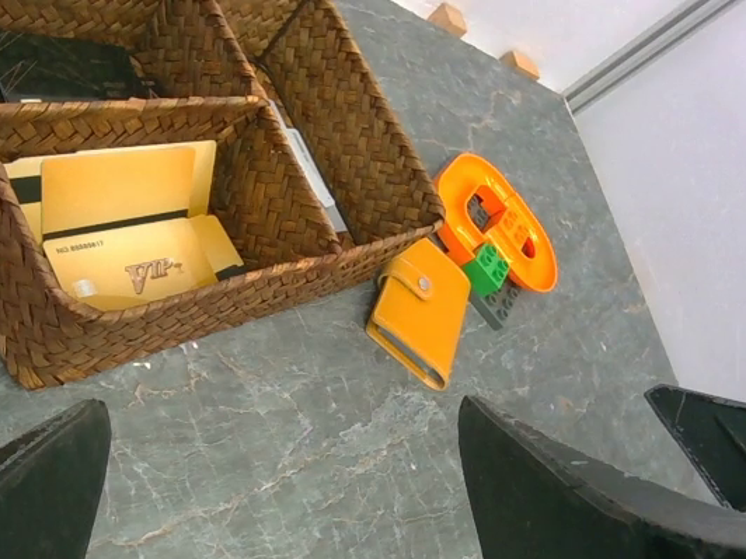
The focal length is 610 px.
Query: would the gripper's fingertips end up short of the small green brick at pixel (484, 269) after going 0.55 m forward?
1) Yes 2) No
Result: 2) No
Query: Which way — left or right — should the gripper slide to line up with the small green brick at pixel (484, 269)?
1) right 2) left
Result: 1) right
